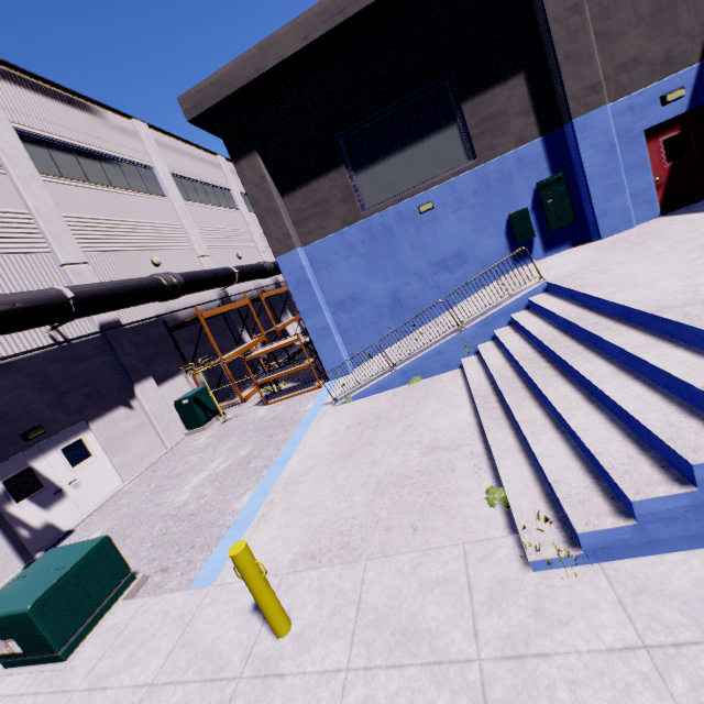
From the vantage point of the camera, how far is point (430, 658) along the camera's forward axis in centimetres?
317

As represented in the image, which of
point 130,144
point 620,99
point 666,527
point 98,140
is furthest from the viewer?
point 130,144

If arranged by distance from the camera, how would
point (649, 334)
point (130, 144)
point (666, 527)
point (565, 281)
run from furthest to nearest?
point (130, 144), point (565, 281), point (649, 334), point (666, 527)

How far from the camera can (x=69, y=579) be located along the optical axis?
526 cm

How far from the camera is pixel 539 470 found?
15.1 ft

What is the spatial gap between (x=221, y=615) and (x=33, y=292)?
33.8ft

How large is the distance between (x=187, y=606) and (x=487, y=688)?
4.18m

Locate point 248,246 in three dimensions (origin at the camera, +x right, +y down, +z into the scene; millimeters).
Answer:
(-7641, -7722, 25875)

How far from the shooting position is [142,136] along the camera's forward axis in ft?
60.4

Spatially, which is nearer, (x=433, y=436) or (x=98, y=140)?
(x=433, y=436)

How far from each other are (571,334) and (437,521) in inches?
163

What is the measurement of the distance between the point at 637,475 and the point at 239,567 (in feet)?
13.4

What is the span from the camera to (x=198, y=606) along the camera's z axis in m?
4.92

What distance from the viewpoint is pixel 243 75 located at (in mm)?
10828

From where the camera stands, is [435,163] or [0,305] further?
[435,163]

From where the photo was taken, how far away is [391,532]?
194 inches

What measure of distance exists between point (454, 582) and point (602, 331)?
4192 millimetres

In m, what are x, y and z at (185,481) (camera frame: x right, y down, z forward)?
(-4.73, 3.67, 10.00)

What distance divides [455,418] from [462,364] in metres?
2.80

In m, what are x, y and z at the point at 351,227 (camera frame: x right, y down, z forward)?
(-0.02, -4.43, 12.50)

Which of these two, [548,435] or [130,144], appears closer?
[548,435]

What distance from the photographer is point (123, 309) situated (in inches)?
555

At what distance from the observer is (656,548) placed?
321 cm
